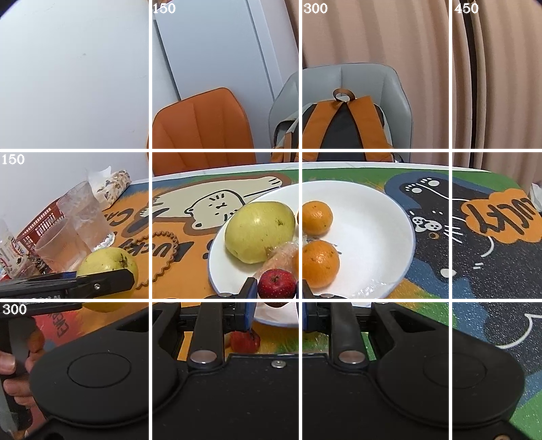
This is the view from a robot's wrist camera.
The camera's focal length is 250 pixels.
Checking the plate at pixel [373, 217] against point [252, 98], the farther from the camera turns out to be point [252, 98].
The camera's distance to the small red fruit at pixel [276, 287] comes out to 128 millimetres.
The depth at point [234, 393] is 45 millimetres.
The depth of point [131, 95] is 865 millimetres.
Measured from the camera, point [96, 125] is 737 millimetres away.
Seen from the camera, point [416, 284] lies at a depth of 211 millimetres.
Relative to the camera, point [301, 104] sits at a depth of 771 millimetres.
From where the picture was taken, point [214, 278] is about 226 millimetres away.
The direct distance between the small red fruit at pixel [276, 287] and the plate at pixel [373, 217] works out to 180 millimetres.
